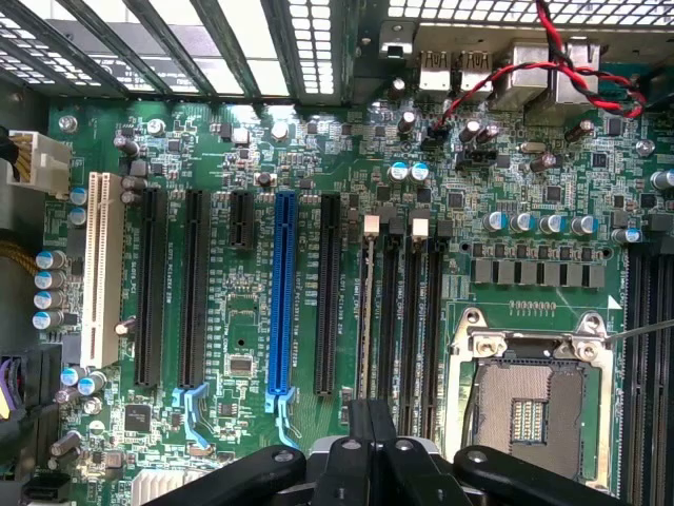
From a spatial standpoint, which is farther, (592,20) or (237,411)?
(237,411)

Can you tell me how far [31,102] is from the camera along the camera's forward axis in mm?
189

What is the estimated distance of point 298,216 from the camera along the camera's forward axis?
0.639 feet

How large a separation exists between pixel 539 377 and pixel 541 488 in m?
0.120

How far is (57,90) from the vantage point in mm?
187

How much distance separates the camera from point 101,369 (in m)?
0.195

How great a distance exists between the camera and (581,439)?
191 mm

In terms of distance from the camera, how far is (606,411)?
0.191 m

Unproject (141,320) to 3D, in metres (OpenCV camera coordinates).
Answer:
(-0.088, 0.028, 0.186)

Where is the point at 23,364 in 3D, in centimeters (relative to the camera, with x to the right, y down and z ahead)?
(-13.0, 4.4, 17.0)

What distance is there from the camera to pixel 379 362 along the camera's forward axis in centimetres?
19.2

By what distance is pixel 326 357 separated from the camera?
187mm

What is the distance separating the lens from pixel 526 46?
0.165 meters

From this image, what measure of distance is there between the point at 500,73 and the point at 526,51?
0.106 ft

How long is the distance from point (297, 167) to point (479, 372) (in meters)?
0.128

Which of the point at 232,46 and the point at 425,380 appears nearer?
the point at 232,46

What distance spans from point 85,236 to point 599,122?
9.72 inches

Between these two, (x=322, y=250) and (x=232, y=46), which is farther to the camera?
(x=322, y=250)

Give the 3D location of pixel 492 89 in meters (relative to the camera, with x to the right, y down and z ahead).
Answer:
(0.067, -0.073, 0.178)

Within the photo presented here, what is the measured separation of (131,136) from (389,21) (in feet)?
0.419

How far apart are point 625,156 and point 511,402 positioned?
12.7 centimetres
